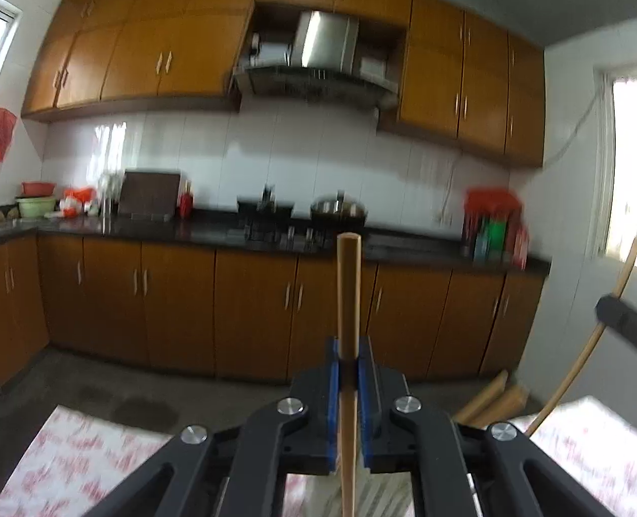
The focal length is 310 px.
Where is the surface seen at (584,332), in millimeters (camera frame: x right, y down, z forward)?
(1452, 398, 1206)

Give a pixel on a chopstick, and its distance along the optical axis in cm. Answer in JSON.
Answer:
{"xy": [348, 355], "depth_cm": 10.1}

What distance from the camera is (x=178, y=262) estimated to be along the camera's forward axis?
1.304 m

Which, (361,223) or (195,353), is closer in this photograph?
(195,353)

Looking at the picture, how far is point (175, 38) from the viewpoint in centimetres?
123.4

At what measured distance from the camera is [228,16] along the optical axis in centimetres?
124.5

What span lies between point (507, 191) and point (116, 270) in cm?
247.4

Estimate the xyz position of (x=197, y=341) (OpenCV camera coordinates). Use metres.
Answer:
(-0.595, 0.394, 1.391)

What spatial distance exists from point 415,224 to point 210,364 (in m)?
1.507

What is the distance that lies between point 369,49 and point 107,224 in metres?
1.906

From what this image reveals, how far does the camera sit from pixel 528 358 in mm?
1618

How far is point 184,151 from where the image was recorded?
5.639ft

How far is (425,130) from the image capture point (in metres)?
1.557

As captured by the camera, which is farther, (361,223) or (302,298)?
(361,223)

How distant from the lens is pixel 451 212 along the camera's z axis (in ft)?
6.515

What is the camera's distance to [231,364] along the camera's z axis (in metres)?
1.436

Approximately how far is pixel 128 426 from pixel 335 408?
1.416 m

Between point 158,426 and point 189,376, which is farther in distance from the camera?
point 189,376
